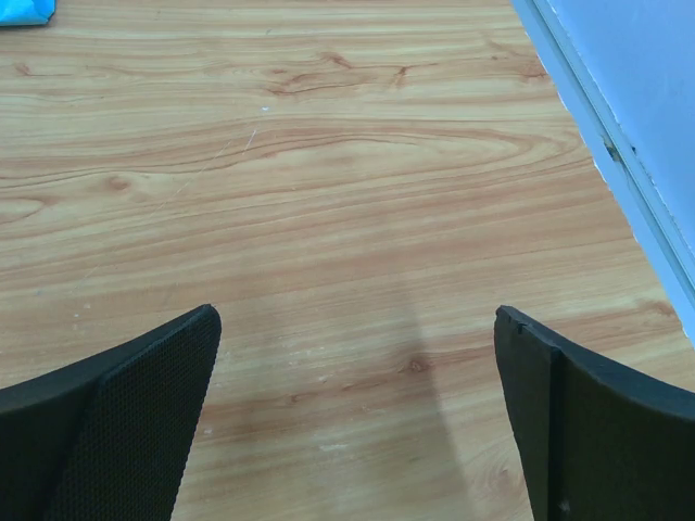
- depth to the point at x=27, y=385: 90 millimeters
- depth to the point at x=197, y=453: 178 millimeters
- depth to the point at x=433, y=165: 254 millimeters
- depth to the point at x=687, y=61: 285 millimeters
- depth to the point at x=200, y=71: 258 millimeters
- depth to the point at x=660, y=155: 312 millimeters
